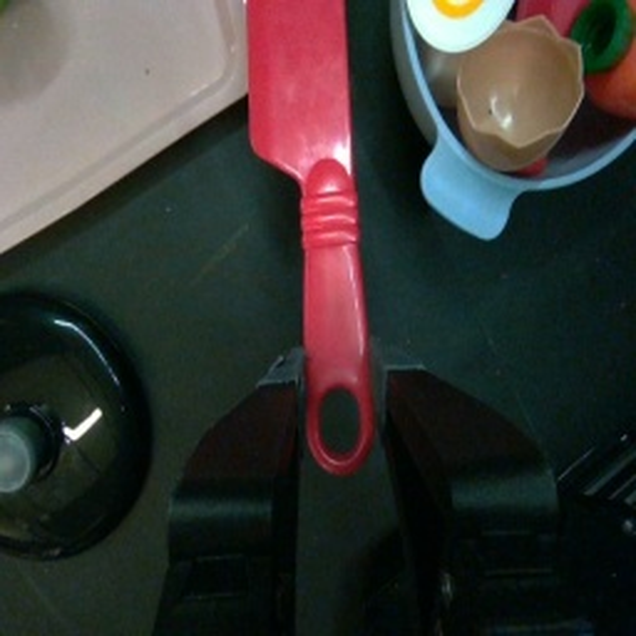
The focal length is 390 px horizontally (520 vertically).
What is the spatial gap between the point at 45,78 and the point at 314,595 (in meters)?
0.258

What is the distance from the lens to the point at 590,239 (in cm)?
22.4

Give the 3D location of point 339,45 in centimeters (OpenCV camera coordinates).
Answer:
(0.7, -7.0, 13.3)

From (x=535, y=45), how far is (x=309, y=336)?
0.135 meters

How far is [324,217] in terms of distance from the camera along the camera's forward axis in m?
0.131

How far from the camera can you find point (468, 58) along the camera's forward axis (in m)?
0.169

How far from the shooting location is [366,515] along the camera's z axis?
0.232 meters

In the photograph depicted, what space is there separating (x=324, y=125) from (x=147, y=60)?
0.119 metres

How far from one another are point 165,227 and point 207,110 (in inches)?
2.00

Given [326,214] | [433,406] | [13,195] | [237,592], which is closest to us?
[237,592]

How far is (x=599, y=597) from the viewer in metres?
0.236

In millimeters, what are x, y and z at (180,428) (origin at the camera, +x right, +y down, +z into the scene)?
(-78, 47, 218)

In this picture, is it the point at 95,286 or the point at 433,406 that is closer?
the point at 433,406

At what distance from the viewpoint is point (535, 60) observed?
16.4cm

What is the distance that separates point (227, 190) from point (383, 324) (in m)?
0.101

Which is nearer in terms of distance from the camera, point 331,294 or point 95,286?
point 331,294

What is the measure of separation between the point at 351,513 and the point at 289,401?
149mm

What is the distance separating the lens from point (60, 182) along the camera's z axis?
19.9cm

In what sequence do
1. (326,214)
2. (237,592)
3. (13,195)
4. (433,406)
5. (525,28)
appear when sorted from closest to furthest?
(237,592)
(433,406)
(326,214)
(525,28)
(13,195)

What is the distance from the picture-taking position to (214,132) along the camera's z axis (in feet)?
0.668

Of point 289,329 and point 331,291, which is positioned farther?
point 289,329

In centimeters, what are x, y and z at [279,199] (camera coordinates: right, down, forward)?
(-2.2, -4.7, 20.9)

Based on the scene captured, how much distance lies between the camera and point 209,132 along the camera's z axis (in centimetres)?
20.3
